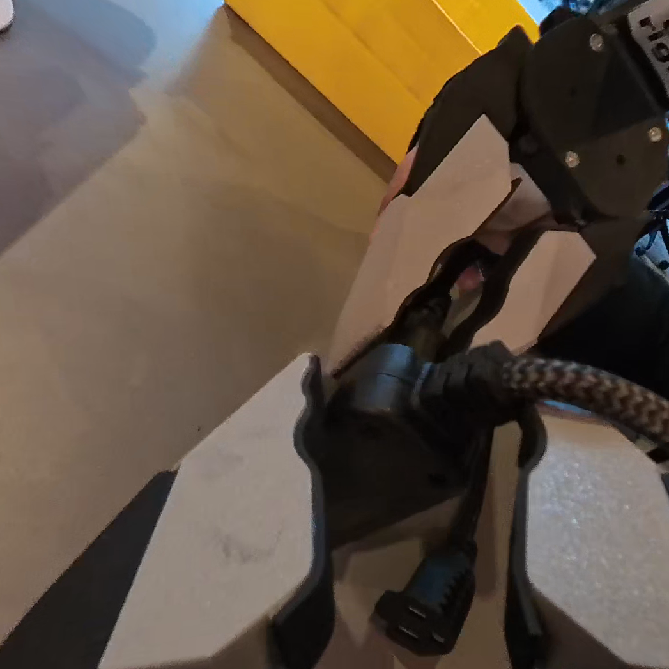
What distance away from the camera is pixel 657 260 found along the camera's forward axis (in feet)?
11.662

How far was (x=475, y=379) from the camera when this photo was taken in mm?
109

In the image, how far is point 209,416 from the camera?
225mm

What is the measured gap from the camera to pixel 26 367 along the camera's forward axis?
20.2 centimetres

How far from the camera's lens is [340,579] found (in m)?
0.211

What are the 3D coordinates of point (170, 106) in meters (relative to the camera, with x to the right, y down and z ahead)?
(-0.081, -0.116, 0.321)

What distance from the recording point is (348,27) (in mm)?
378

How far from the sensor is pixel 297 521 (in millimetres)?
80

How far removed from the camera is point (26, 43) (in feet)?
0.953

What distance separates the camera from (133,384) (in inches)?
8.56

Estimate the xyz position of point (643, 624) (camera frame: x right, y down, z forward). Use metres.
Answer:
(0.040, 0.038, 0.056)

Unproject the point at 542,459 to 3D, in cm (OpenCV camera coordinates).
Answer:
(3.9, 2.4, 8.7)
